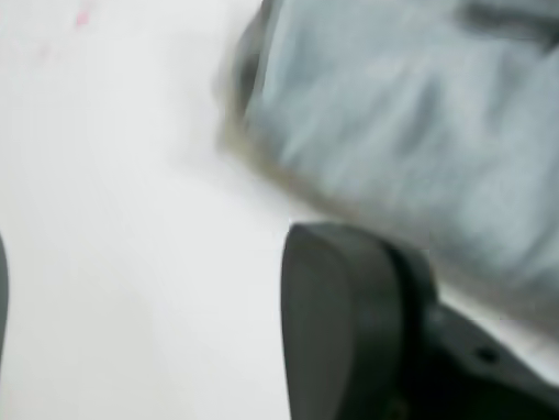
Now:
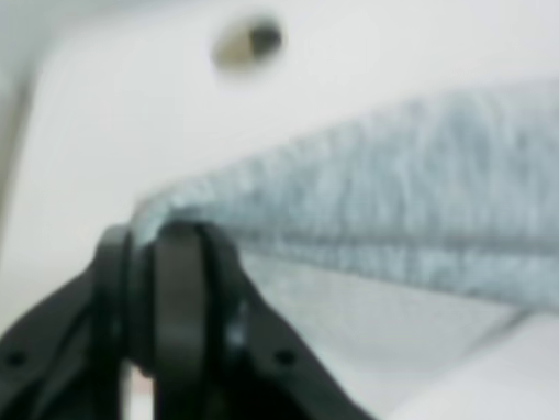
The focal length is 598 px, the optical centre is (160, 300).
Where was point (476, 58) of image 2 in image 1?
out of view
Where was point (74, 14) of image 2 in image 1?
out of view
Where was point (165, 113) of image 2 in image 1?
out of view
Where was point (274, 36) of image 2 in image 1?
out of view
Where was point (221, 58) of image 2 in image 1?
out of view
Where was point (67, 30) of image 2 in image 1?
out of view
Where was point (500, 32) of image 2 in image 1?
out of view
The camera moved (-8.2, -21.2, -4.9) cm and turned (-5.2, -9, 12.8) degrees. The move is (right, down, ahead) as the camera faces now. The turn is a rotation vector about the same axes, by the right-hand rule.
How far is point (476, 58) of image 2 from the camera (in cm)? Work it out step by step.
Match in image 1: out of view, so can't triangulate
Depth ≈ 39.5 cm
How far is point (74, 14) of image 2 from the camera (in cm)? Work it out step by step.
Match in image 1: out of view, so can't triangulate
Depth ≈ 59.7 cm
